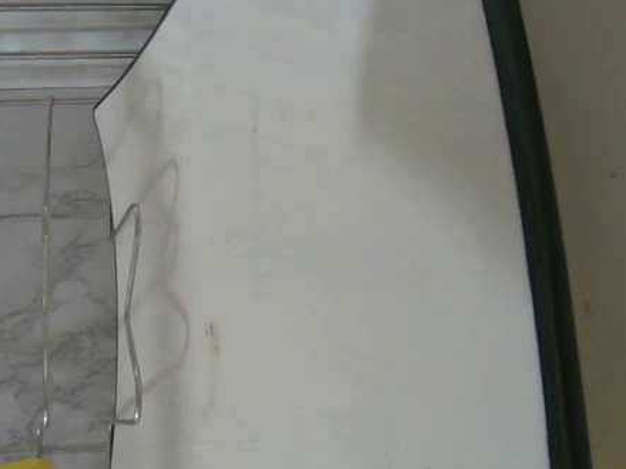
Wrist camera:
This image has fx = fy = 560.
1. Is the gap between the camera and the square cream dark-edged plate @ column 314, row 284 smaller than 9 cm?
No.
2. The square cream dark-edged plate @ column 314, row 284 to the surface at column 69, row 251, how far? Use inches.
Between the square cream dark-edged plate @ column 314, row 284 and the surface at column 69, row 251, the distance is 7.7 in.
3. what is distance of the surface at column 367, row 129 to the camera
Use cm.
From the viewpoint of this photo, the surface at column 367, row 129 is 12.1 cm away.
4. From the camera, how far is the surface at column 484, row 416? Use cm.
The surface at column 484, row 416 lies at roughly 8.8 cm from the camera.
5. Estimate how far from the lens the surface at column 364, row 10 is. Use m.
Seen from the camera, the surface at column 364, row 10 lies at a depth of 0.123 m.
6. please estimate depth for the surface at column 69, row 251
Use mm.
Along the camera's viewing axis, the surface at column 69, row 251 is 283 mm out.
